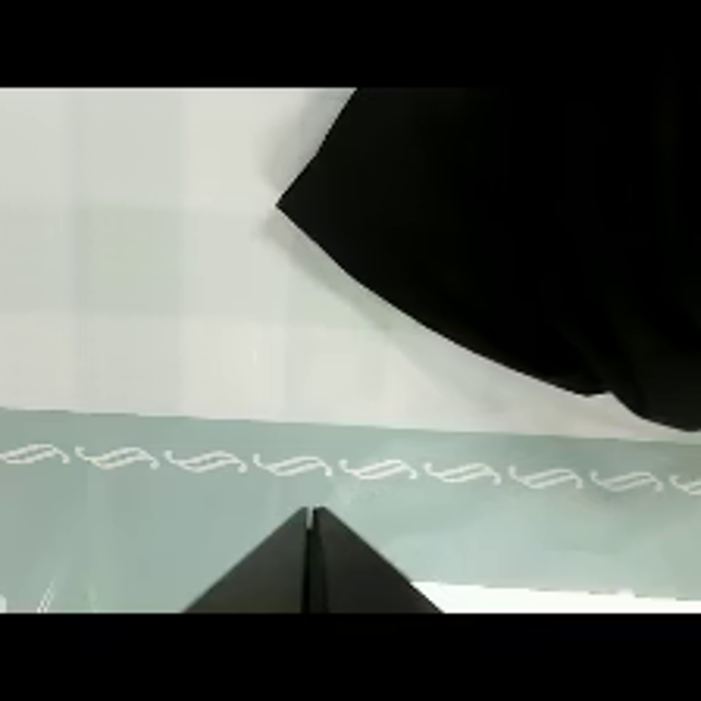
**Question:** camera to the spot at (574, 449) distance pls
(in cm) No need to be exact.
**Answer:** The spot at (574, 449) sits about 32 cm away.

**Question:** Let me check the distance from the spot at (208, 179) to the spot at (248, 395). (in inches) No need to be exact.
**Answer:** Straight line: 3 in.

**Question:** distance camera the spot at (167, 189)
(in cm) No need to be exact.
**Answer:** The depth is 27 cm.

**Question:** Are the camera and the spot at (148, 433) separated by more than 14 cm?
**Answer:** Yep

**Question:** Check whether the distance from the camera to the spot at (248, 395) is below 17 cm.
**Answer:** Nope

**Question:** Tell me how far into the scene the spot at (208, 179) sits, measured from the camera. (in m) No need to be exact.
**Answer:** That's 0.27 m.

